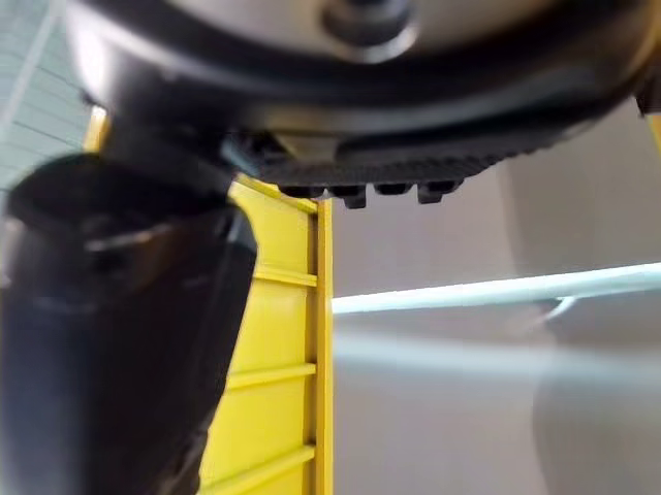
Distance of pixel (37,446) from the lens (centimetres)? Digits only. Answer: 4.8
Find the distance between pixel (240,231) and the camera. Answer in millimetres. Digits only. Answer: 64
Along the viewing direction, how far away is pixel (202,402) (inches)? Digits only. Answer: 2.6
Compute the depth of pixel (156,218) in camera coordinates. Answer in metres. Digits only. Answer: 0.048
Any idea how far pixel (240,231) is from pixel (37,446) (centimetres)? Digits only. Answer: 4.7
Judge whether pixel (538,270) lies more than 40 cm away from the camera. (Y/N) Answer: Y
